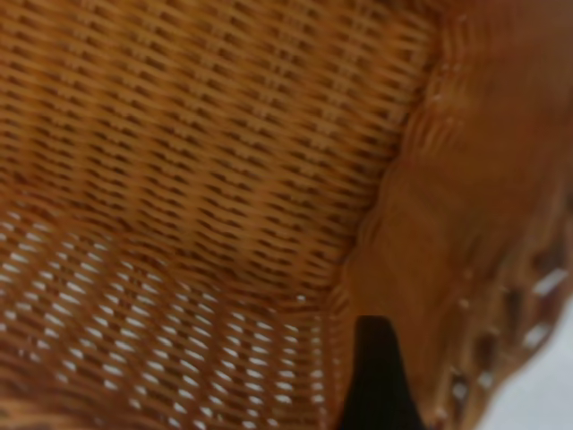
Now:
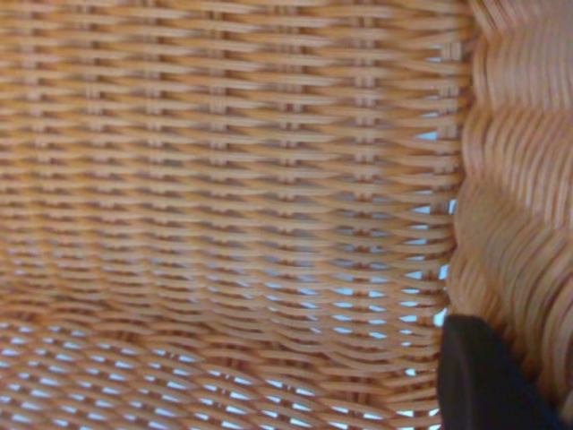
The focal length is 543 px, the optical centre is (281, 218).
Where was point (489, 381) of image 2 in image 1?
on the gripper
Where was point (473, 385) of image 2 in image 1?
on the gripper
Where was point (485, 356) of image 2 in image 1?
on the gripper
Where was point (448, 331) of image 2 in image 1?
on the gripper
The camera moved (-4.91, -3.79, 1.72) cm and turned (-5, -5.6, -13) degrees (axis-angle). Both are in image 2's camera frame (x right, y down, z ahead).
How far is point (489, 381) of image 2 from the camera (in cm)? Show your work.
Match in image 1: it moves with the camera, so can't triangulate
Estimated depth ≈ 9.5 cm
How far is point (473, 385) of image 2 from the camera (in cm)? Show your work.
Match in image 1: it moves with the camera, so can't triangulate
Estimated depth ≈ 9.3 cm
